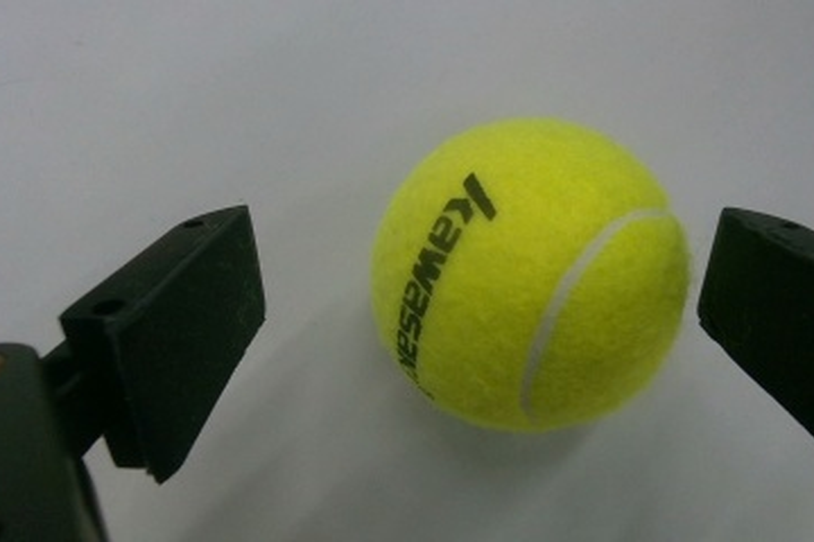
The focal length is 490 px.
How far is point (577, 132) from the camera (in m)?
0.091
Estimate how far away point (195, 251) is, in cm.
7.3
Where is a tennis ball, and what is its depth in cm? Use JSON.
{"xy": [527, 276], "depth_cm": 7.6}
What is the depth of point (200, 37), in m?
0.158
